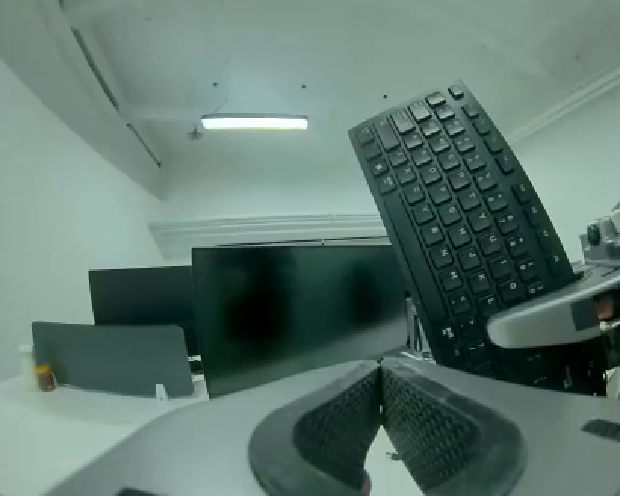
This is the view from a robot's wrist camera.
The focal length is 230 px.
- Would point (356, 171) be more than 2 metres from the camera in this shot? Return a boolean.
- true
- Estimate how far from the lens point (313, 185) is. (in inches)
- 150.4 inches
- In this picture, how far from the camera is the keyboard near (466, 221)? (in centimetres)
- 14.6 centimetres
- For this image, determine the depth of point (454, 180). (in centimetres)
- 15.2 centimetres
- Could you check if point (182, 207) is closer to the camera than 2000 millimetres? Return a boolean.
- false
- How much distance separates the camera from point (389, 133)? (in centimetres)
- 18.9 centimetres
